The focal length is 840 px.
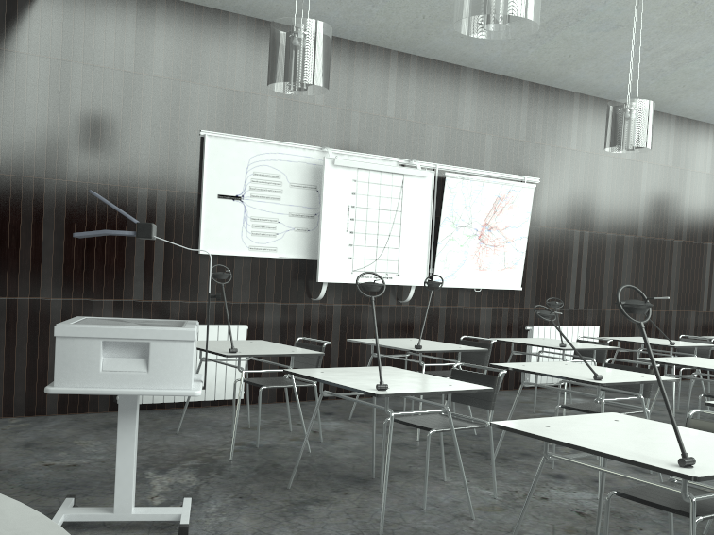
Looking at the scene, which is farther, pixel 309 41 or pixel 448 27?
pixel 448 27

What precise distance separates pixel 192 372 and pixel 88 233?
0.73m

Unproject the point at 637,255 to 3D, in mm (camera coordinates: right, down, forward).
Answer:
(3316, -144, 9854)

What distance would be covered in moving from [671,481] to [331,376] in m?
1.69

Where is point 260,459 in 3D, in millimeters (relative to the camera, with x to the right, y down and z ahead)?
(-600, 1189, 5155)

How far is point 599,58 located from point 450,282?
2742 millimetres

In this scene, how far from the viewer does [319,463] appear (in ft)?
16.7

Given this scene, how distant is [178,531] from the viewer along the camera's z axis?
12.1 ft

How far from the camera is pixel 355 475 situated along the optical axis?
4858mm

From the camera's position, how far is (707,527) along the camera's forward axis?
3977mm

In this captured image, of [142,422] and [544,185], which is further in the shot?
[544,185]

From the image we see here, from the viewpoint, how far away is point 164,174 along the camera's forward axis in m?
6.67

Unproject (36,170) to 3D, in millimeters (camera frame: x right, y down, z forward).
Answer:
(-2326, -703, 6146)

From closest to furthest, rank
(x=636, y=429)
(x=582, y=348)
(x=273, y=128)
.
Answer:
1. (x=636, y=429)
2. (x=582, y=348)
3. (x=273, y=128)

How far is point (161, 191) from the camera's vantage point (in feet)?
21.8

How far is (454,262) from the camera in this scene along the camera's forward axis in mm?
8202

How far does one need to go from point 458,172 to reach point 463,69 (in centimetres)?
102

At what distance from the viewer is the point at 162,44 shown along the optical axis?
668 centimetres

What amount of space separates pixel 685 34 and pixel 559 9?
5.08 ft

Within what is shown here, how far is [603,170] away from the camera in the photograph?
9478 millimetres

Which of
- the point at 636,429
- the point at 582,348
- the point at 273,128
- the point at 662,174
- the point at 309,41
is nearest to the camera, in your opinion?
the point at 636,429

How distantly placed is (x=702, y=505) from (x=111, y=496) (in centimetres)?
278

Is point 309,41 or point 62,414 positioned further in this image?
point 62,414
